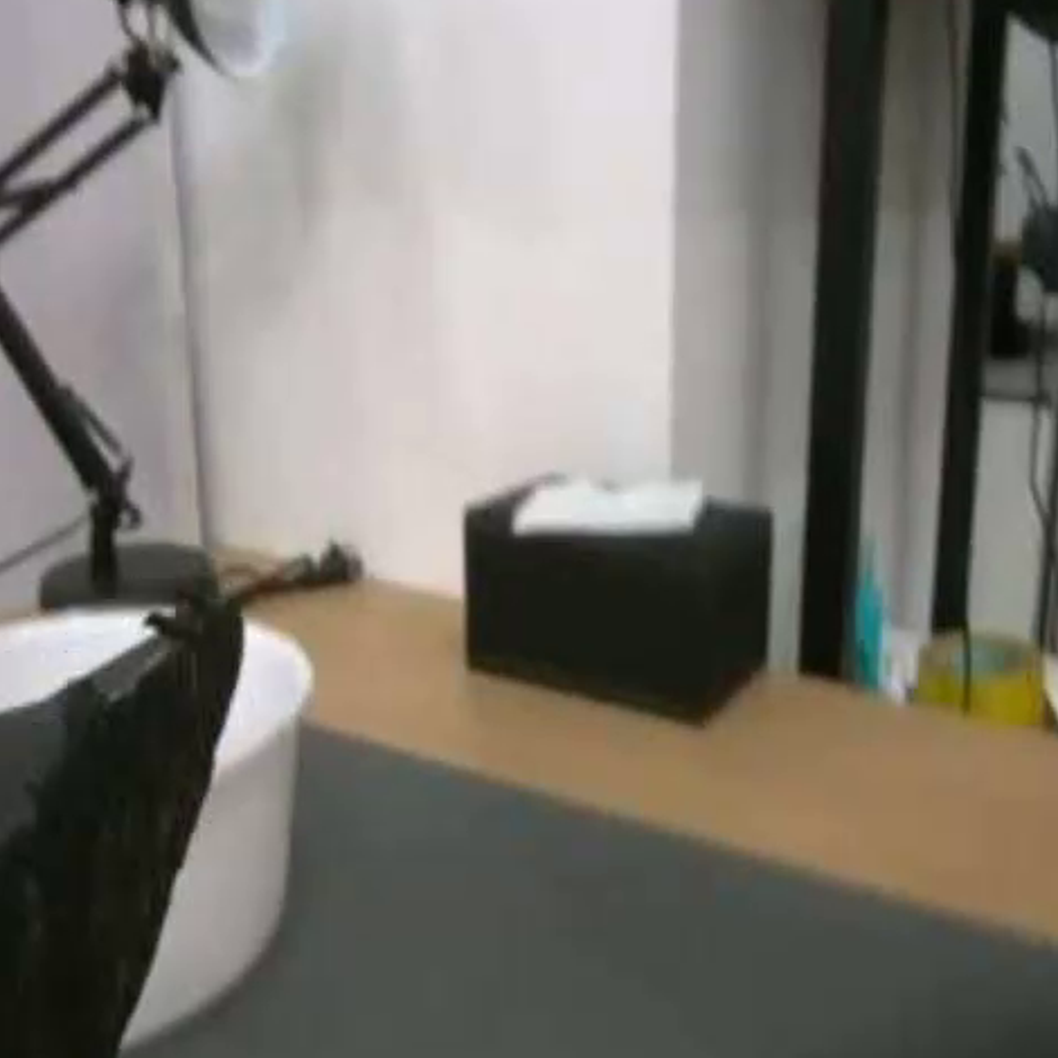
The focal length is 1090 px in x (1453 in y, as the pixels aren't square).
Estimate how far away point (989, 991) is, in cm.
50.4
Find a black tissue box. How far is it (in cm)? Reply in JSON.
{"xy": [649, 620], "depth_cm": 75.0}
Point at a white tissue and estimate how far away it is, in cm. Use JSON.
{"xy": [559, 507], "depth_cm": 78.8}
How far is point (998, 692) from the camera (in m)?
1.04
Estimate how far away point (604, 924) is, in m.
0.55
